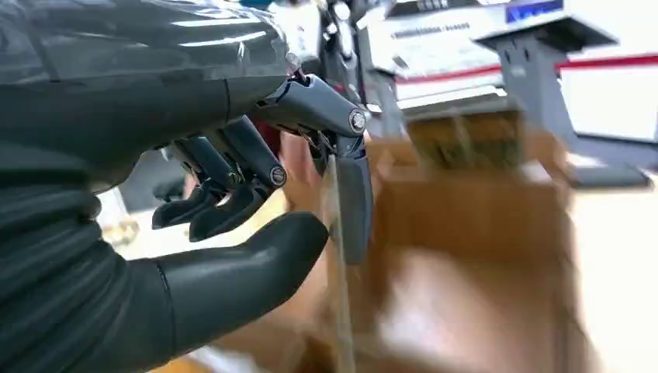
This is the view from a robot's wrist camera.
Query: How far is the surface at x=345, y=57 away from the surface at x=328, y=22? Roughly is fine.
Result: 0.2 m.
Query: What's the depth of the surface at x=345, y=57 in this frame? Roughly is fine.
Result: 2.1 m.
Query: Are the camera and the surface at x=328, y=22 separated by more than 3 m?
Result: No.
